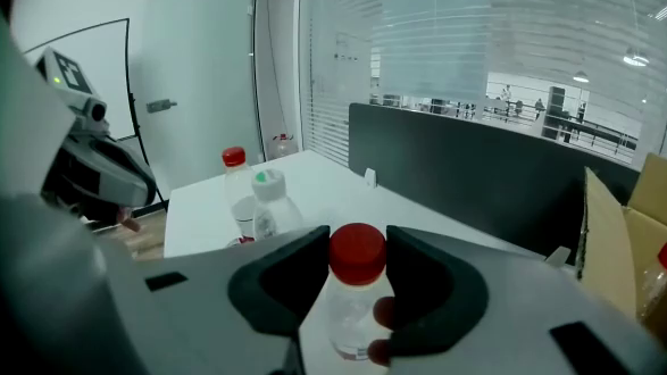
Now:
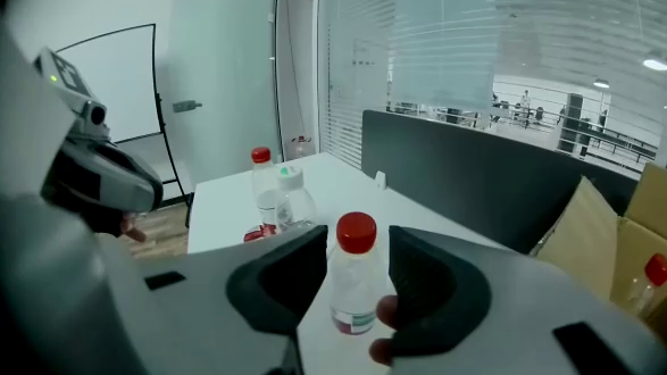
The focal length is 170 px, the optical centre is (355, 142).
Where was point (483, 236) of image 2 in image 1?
[480, 232]
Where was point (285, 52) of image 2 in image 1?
[265, 47]
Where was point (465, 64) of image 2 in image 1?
[457, 54]
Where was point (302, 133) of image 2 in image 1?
[284, 131]
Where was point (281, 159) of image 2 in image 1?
[262, 159]
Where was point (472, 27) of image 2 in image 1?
[464, 17]
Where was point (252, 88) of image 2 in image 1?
[230, 84]
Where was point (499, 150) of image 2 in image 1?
[496, 142]
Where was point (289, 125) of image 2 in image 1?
[269, 123]
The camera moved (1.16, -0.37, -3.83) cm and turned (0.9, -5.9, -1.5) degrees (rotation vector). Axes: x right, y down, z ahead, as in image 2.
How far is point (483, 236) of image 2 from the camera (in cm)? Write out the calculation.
In image 1: (480, 232)
Lens distortion: too large to triangulate
Estimated depth ≈ 33.3 cm
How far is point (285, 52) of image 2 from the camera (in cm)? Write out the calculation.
In image 1: (265, 47)
Lens distortion: too large to triangulate
Estimated depth ≈ 171.7 cm
